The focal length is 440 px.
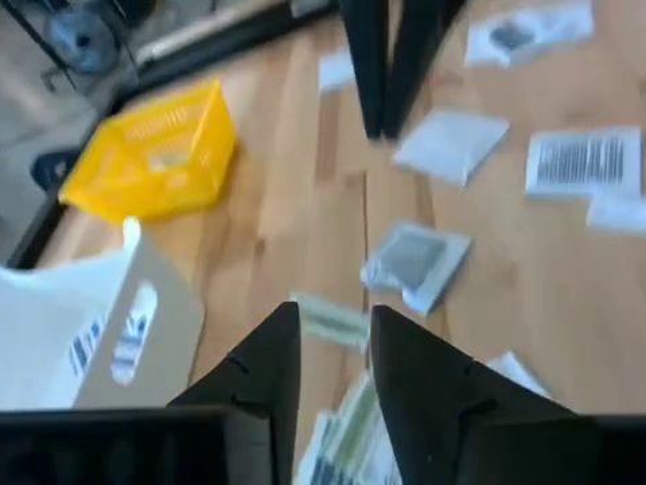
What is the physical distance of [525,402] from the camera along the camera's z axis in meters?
0.063

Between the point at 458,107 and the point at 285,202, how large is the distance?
148mm

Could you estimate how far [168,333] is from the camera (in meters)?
0.260

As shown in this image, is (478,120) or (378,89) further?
(478,120)

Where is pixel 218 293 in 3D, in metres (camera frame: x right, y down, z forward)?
(-0.076, 0.036, 0.311)

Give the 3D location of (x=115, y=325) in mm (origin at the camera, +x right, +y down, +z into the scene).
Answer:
(-107, 42, 217)

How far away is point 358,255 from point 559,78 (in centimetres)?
18.7

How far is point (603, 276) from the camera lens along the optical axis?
217 millimetres

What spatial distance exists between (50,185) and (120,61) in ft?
11.715

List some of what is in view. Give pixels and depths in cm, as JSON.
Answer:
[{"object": "yellow-green strip", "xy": [334, 321], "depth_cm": 25.9}]

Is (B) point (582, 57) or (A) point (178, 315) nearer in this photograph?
(A) point (178, 315)

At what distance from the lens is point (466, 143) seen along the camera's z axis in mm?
306

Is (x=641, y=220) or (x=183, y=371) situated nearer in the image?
(x=641, y=220)

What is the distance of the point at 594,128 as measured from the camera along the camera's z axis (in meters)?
0.272

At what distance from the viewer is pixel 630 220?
0.228 metres

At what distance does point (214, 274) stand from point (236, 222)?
0.049 metres

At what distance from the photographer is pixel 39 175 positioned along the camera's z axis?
0.523 metres

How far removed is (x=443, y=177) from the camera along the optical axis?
11.64 inches
